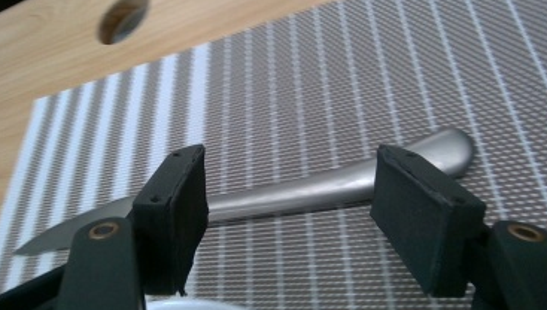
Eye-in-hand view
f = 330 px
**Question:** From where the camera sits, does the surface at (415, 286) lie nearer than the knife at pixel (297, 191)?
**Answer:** Yep.

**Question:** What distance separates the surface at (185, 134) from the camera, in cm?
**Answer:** It's roughly 16.2 cm from the lens.

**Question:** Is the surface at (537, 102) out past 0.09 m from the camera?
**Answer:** Yep.

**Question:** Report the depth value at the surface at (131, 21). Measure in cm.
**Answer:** It's roughly 23.7 cm from the lens.

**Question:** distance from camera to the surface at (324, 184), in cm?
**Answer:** 12.2 cm, roughly.

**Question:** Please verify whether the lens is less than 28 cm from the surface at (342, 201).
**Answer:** Yep.

